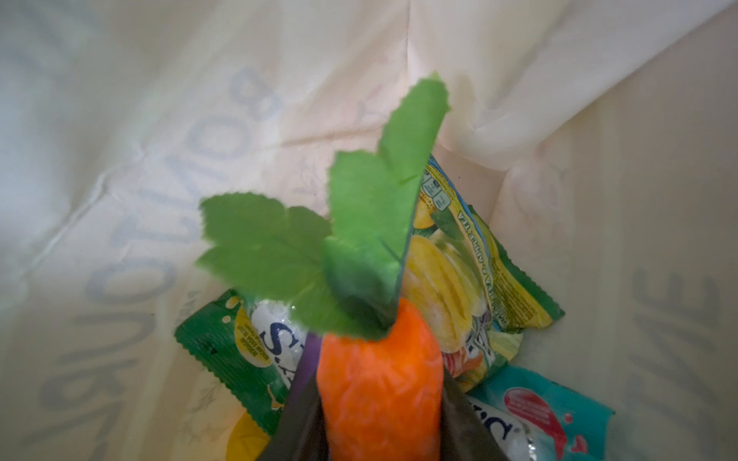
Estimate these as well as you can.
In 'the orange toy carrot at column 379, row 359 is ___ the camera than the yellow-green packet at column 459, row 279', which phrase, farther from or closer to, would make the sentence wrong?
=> Farther from.
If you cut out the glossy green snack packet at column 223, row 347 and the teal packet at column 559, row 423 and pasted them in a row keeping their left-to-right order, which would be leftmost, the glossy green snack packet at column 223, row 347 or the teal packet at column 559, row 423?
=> The glossy green snack packet.
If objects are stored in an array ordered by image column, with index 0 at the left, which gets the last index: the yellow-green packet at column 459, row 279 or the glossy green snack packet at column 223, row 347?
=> The yellow-green packet.
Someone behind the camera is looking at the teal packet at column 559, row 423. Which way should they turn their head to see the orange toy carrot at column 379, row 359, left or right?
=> Left.
